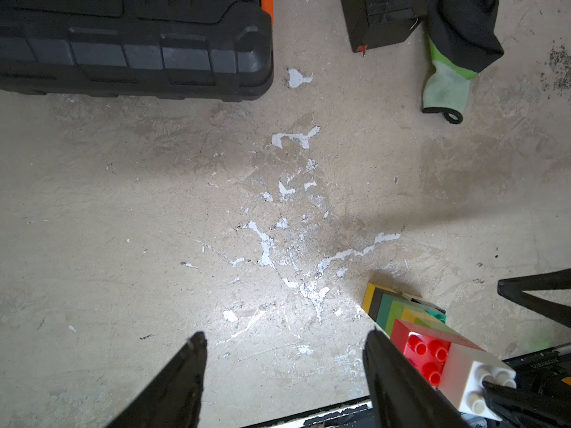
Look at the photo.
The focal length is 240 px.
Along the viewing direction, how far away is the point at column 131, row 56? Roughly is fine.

19 cm

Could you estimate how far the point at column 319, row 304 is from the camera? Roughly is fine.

30 cm

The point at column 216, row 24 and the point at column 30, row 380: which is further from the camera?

the point at column 30, row 380

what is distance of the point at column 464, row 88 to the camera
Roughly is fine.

29 cm

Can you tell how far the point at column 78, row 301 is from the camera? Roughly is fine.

26 cm

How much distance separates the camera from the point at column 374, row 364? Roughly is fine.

9 cm

